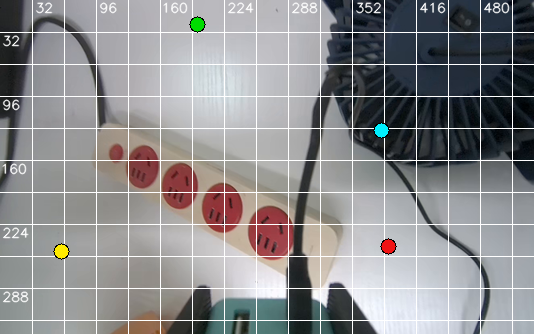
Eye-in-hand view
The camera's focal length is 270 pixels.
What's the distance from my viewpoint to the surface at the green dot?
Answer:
27.6cm
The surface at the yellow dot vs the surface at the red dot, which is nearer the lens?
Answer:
The surface at the red dot
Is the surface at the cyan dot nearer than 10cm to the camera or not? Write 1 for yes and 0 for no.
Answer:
0
